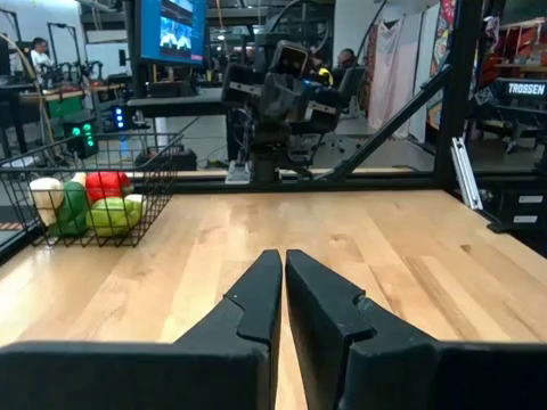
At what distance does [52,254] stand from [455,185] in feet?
2.392

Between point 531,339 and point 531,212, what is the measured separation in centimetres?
54.4

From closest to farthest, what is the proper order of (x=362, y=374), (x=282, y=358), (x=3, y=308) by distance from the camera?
1. (x=362, y=374)
2. (x=282, y=358)
3. (x=3, y=308)

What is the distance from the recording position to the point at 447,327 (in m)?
0.368

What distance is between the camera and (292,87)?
0.560 m

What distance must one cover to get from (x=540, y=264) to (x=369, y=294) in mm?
239

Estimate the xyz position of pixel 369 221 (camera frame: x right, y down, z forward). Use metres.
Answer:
(0.156, 0.027, 0.614)

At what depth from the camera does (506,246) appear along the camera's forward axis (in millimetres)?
532

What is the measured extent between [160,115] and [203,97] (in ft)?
0.662

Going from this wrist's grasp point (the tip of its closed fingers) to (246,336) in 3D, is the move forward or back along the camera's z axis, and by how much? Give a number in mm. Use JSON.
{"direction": "back", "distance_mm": 50}

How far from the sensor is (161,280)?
441mm

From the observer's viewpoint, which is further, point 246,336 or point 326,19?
point 326,19

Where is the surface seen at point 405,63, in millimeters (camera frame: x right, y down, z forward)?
(1519, -1647, 4393)

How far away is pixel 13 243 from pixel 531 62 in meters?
4.992

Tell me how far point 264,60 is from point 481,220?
441mm

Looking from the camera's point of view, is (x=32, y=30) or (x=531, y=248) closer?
(x=531, y=248)

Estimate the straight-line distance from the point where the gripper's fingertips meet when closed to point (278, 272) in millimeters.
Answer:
21

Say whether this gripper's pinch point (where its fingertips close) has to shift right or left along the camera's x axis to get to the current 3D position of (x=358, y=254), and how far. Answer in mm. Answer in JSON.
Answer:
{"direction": "right", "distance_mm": 111}

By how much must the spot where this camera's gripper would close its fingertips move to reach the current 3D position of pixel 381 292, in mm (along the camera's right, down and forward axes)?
(119, 79, 316)

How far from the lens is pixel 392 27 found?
4.589 meters

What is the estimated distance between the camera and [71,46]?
4178 mm

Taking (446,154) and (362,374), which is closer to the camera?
(362,374)

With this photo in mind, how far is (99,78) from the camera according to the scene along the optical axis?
4261mm

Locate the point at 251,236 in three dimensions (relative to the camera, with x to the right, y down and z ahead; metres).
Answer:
(-0.035, 0.048, 0.560)

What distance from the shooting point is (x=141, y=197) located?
1.703 ft

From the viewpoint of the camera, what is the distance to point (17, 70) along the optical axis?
361.5cm

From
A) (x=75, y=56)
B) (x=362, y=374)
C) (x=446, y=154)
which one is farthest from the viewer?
(x=75, y=56)
